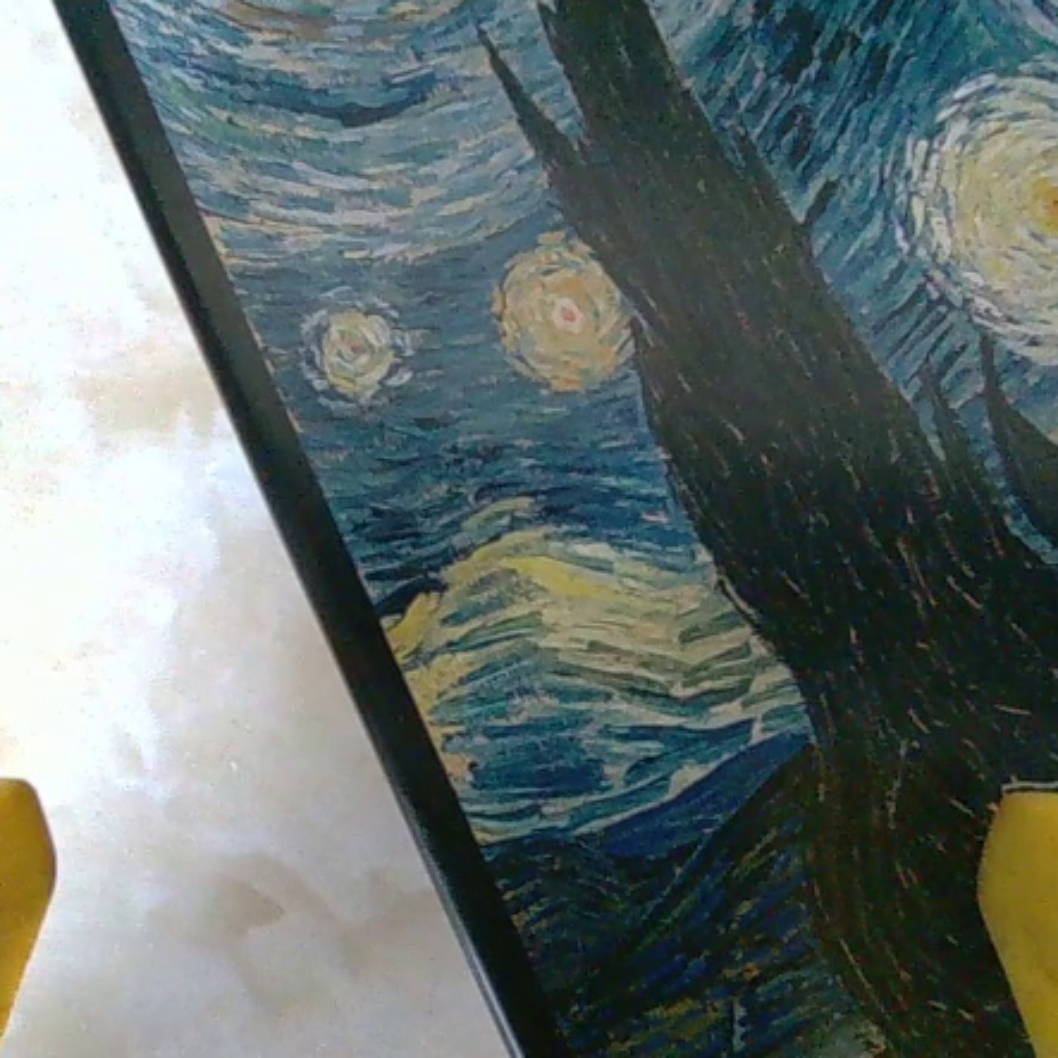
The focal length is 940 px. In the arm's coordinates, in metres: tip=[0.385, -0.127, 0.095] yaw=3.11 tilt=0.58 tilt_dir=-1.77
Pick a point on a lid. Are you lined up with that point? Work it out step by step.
Lid: pixel (717, 390)
Going straight down, the gripper lands at: (517, 835)
Offset right in the picture ≈ 0.020 m
Offset up in the picture ≈ 0.045 m
Picture right, in the arm's axes = (cos(yaw), sin(yaw)) = (cos(3.11), sin(3.11)) = (-1.000, 0.032)
Picture up, in the arm's axes = (-sin(yaw), cos(yaw)) = (-0.032, -1.000)
Move = offset right × picture right + offset up × picture up = 0.020 × (-1.000, 0.032) + 0.045 × (-0.032, -1.000) = (-0.021, -0.044) m
Target = tip + move = (0.385, -0.127) + (-0.021, -0.044) = (0.364, -0.171) m
Length of the move = √((-0.021)² + (-0.044)²) = 0.049 m
Lined up (within 0.02 m)? 0.049 ≥ 0.02, so no
